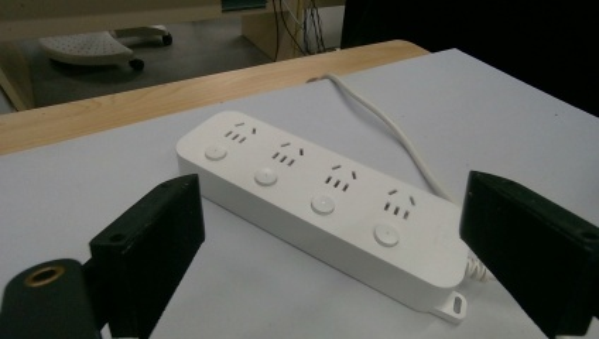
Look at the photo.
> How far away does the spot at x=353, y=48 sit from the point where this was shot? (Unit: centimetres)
~49.4cm
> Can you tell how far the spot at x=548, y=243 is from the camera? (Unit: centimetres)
~6.9cm
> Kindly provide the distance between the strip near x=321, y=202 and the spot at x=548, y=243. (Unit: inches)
~5.1in
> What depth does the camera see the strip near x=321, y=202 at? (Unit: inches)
~7.5in
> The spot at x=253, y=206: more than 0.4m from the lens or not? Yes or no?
no
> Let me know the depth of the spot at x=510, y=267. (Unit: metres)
~0.080m
